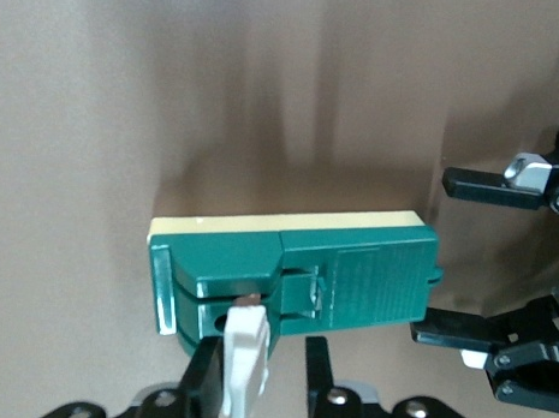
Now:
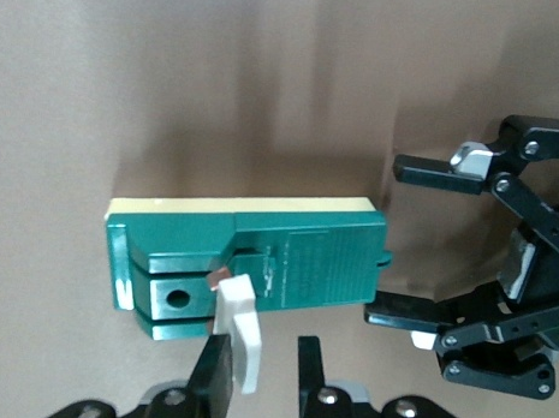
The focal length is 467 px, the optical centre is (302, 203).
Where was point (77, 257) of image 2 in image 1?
[117, 277]
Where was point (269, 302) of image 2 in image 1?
[317, 323]
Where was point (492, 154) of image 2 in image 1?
[551, 166]
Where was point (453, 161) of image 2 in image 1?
[508, 174]
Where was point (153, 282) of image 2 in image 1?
[201, 307]
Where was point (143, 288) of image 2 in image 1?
[189, 312]
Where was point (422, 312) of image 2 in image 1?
[472, 330]
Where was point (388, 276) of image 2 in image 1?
[436, 292]
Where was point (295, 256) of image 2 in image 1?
[344, 275]
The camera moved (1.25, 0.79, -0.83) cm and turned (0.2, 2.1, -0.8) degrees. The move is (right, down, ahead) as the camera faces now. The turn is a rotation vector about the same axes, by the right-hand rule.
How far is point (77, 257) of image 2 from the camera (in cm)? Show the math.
In image 1: (117, 277)
Lens distortion: small
Without the rotation = (117, 277) rotated by (-0.2, -2.1, 0.8) degrees = (96, 277)
Parallax in y = 277 - 257 = 20 px
Pixels from centre = 277 - 203 = 74 px
Depth = (focal length * move down - pixels from centre * move ahead) / parallax = (467 * 0.79 - 74 * (-0.83)) / 20 = (368.93 - (-61.42)) / 20 = 430.35 / 20 = 21.5 cm
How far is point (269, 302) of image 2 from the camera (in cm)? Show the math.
In image 1: (317, 323)
Lens distortion: small
Without the rotation = (317, 323) rotated by (-0.2, -2.1, 0.8) degrees = (298, 325)
Parallax in x = 298 - 269 = 29 px
Pixels from centre = 298 - 302 = -4 px
Depth = (focal length * move right - pixels from centre * move ahead) / parallax = (467 * 1.25 - (-4) * (-0.83)) / 29 = (583.75 - 3.32) / 29 = 580.43 / 29 = 20.0 cm
